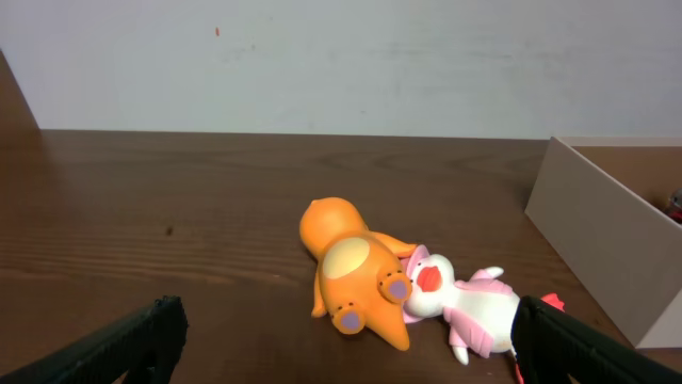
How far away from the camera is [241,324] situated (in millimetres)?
284

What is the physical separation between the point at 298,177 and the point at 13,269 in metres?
0.313

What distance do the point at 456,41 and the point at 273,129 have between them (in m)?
0.333

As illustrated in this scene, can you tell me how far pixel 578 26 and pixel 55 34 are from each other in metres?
0.798

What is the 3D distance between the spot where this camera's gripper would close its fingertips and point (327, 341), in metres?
0.196

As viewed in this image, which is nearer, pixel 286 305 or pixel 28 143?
pixel 286 305

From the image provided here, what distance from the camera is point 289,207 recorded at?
0.425 meters

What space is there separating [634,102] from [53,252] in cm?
84.5

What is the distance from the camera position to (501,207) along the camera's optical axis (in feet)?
1.423

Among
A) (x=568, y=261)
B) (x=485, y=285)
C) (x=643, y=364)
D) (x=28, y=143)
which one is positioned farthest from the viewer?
(x=28, y=143)

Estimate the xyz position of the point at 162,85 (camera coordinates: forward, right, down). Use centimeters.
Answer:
(57.2, -30.3, -17.7)

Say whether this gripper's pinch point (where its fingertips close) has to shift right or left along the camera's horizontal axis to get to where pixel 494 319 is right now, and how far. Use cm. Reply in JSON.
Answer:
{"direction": "right", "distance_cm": 10.9}

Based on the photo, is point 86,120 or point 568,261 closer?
point 568,261

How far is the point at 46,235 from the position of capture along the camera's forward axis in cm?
37.2

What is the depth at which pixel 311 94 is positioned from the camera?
578 mm

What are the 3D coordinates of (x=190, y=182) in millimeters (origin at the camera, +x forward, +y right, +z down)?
(470, -210, -12)

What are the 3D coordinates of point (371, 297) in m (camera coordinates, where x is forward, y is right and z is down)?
(0.245, 0.019, 0.074)

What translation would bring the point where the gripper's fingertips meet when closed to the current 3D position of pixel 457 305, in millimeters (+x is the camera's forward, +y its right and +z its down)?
(165, 86, 52)

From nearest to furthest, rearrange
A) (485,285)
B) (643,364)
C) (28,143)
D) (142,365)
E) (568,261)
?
1. (643,364)
2. (142,365)
3. (485,285)
4. (568,261)
5. (28,143)

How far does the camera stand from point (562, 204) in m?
0.351

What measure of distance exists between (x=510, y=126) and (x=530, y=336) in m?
0.594

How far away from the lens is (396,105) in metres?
0.585

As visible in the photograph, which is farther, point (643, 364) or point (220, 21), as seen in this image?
point (220, 21)

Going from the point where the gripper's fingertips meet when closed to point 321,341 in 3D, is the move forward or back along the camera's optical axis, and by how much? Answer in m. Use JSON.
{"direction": "forward", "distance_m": 0.176}

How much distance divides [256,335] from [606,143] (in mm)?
405

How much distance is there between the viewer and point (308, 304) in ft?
0.990

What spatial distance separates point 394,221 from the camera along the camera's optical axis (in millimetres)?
406
